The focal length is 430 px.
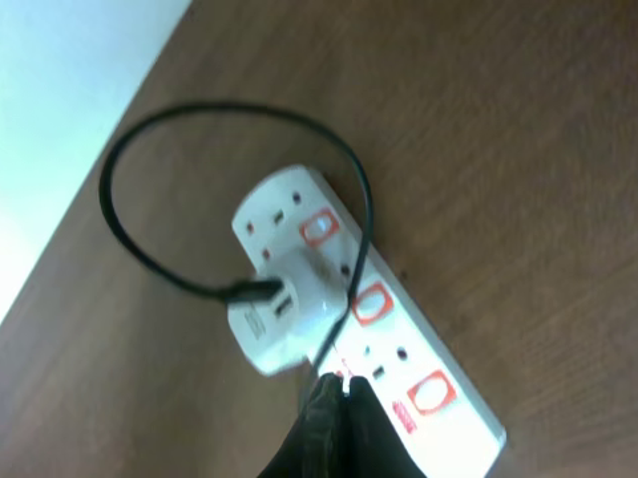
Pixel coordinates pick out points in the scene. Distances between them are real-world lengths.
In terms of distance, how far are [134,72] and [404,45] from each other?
0.26m

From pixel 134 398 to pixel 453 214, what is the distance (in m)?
0.33

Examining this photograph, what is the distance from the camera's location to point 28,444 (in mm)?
504

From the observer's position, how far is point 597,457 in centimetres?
18.9

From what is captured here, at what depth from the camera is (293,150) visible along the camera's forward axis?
29.9 cm

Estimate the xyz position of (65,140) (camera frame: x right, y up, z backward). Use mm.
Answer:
(-232, 91, -411)

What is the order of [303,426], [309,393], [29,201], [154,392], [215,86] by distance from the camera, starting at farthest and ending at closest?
1. [29,201]
2. [154,392]
3. [215,86]
4. [309,393]
5. [303,426]

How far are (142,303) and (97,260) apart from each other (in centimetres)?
8.3

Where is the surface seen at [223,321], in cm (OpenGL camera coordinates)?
(-7.1, -6.3, -33.2)

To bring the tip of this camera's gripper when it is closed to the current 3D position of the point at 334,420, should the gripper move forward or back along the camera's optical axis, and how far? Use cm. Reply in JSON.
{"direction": "back", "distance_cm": 2.3}

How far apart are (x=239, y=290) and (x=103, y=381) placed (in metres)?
0.30

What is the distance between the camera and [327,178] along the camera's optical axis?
0.28m

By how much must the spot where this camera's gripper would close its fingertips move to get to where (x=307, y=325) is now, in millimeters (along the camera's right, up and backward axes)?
(-12, -9, -125)

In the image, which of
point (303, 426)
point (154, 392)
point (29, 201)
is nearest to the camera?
point (303, 426)

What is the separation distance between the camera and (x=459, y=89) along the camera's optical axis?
234mm

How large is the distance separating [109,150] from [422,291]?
336mm

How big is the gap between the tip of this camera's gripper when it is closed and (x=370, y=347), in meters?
0.14

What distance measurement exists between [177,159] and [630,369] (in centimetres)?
34.3

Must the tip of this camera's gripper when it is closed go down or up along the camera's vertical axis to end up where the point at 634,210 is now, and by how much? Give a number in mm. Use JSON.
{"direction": "up", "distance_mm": 48}

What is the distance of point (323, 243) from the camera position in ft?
0.81

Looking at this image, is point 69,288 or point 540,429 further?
point 69,288

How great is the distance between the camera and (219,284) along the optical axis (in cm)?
33.6

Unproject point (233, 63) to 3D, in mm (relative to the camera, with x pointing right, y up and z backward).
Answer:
(-65, 136, -337)

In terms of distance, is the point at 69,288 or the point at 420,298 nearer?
the point at 420,298

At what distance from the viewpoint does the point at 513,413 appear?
0.691ft

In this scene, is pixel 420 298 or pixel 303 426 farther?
pixel 420 298

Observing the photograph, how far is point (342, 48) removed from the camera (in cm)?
28.0
